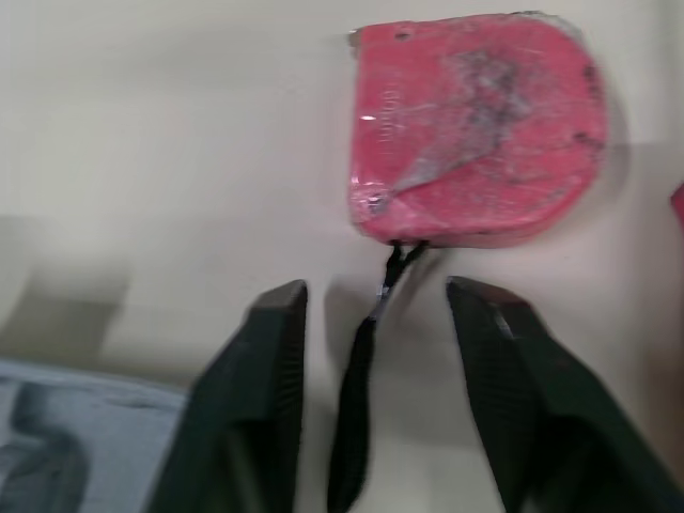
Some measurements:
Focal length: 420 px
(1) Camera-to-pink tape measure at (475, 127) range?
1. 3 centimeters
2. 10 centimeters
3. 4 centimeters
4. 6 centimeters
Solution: 2. 10 centimeters
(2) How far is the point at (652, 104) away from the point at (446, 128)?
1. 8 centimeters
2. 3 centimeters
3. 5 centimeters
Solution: 3. 5 centimeters
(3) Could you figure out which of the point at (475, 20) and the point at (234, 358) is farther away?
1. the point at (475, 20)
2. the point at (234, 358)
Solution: 1. the point at (475, 20)
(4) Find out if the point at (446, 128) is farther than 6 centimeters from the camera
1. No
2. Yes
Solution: 2. Yes
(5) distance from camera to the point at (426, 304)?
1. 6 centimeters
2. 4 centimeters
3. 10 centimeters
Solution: 3. 10 centimeters
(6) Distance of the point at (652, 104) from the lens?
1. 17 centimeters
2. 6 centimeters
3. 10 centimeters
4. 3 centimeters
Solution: 3. 10 centimeters
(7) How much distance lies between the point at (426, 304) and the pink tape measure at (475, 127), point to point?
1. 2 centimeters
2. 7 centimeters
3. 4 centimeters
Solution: 3. 4 centimeters
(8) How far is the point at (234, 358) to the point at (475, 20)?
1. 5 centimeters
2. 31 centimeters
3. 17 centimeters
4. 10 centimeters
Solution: 4. 10 centimeters
